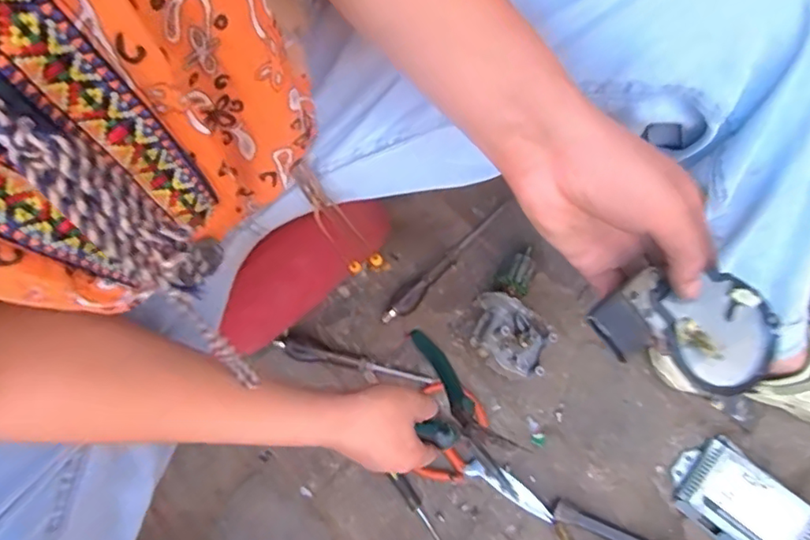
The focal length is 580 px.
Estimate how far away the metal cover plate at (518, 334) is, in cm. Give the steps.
Edge pixels: (481, 315), (553, 341)
Physical span ≈ 8.9 cm
Apparent span = sqrt((553 - 481)^2 + (341 - 315)^2) = 77 px
Distance = focal length * physical span / apparent span = 580 * 8.9 / 77 = 67.0 cm
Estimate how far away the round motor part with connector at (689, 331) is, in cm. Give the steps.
Edge pixels: (589, 310), (764, 375)
Physical span ≈ 10.4 cm
Apparent span = sqrt((764 - 589)^2 + (375 - 310)^2) = 187 px
Distance = focal length * physical span / apparent span = 580 * 10.4 / 187 = 32.3 cm
